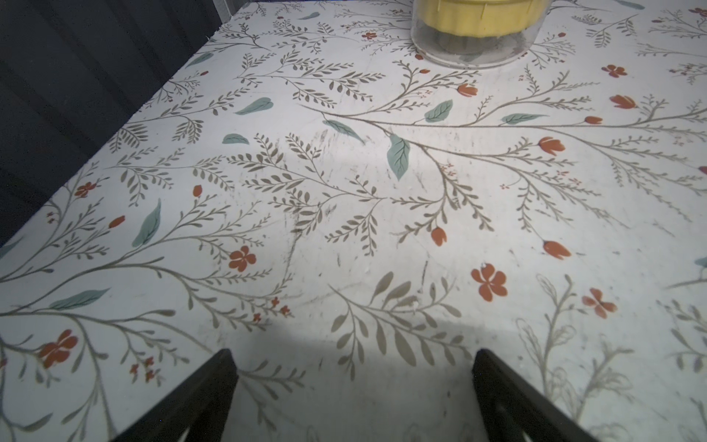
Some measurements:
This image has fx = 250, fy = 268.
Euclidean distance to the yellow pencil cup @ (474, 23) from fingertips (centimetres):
22
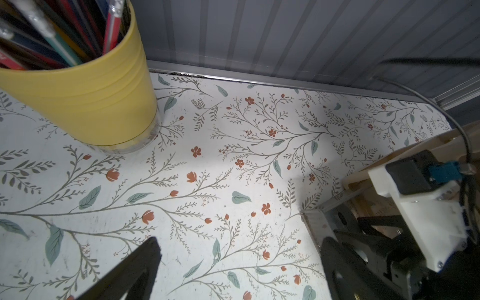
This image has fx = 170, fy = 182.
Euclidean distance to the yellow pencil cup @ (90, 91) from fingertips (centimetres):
15
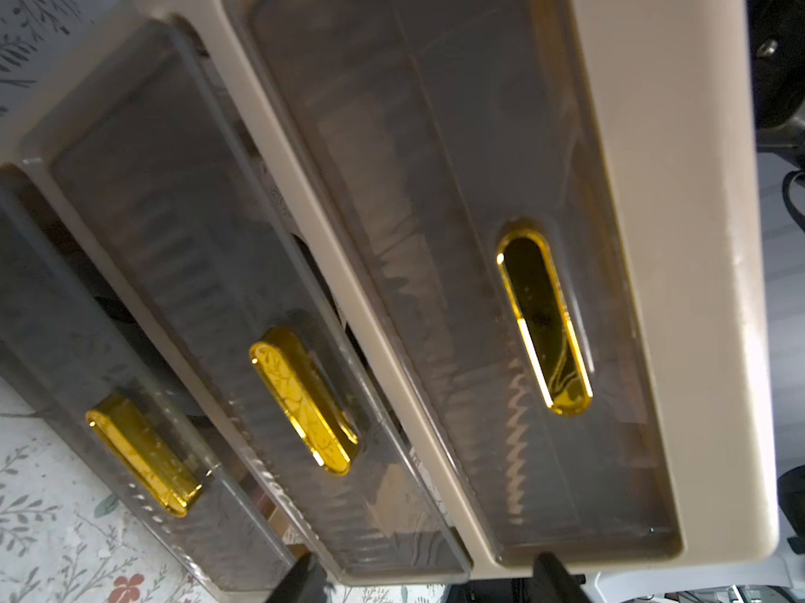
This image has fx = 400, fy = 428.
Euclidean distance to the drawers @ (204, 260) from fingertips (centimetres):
10
